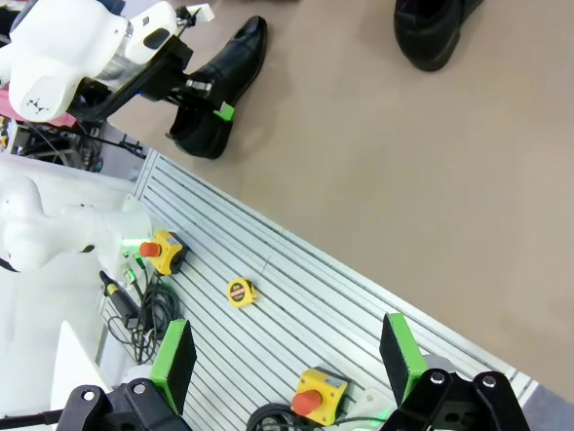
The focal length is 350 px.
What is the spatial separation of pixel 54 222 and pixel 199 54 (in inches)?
19.08

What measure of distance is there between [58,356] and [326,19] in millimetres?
1260

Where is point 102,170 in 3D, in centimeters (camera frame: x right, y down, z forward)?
(-150.4, -37.9, 262.0)

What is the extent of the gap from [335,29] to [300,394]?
579 mm

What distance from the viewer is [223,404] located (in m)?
0.713

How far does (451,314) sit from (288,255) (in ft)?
1.147

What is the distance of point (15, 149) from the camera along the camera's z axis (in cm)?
263.7

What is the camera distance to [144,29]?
1.160 feet

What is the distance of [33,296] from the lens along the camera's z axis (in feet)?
5.414

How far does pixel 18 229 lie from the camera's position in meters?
0.570

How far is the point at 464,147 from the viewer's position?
0.389m

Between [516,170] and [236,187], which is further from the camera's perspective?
[236,187]

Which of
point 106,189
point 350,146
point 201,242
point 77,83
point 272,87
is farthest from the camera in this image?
point 106,189

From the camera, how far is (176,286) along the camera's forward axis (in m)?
0.827

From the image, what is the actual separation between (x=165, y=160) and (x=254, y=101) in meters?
0.440

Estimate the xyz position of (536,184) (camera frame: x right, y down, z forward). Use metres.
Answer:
(0.287, -0.037, 0.336)

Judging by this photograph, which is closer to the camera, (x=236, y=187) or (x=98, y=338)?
(x=236, y=187)

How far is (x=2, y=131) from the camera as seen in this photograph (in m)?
2.207

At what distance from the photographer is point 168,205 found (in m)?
0.880

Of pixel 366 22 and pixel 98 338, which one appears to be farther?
pixel 98 338

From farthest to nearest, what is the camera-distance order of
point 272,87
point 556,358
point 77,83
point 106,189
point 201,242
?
point 106,189, point 201,242, point 272,87, point 77,83, point 556,358

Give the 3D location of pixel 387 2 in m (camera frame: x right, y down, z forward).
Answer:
(0.155, -0.328, 0.462)

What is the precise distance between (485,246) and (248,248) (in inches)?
18.70
